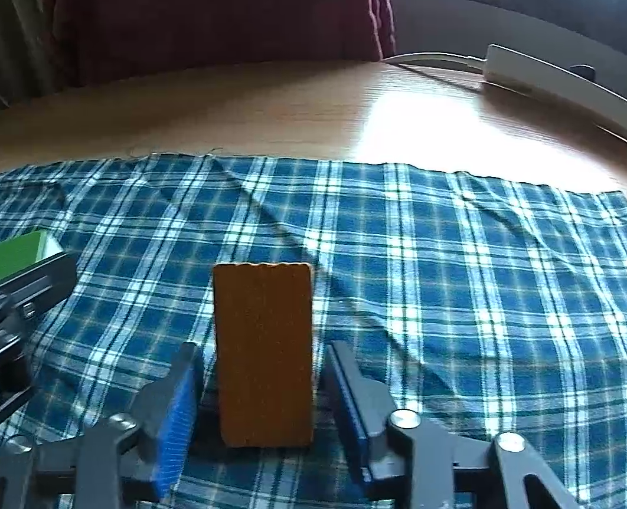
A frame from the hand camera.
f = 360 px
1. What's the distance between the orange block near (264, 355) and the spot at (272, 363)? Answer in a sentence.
The distance from the orange block near (264, 355) to the spot at (272, 363) is 0.3 cm.
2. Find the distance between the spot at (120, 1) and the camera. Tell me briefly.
The depth of the spot at (120, 1) is 32.1 cm.
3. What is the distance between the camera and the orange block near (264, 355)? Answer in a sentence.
Relative to the camera, the orange block near (264, 355) sits at a depth of 10.3 cm.
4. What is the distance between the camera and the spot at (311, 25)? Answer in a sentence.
From the look of it, the spot at (311, 25) is 32.1 cm from the camera.
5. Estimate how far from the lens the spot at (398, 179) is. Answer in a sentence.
From the viewpoint of this photo, the spot at (398, 179) is 19.8 cm away.
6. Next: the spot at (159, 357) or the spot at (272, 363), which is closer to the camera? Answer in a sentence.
Measured from the camera, the closer of the spot at (159, 357) and the spot at (272, 363) is the spot at (272, 363).
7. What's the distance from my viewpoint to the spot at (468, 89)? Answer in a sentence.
The spot at (468, 89) has a depth from the camera of 29.8 cm.
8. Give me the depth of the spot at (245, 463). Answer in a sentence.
From where the picture was taken, the spot at (245, 463) is about 10.4 cm away.
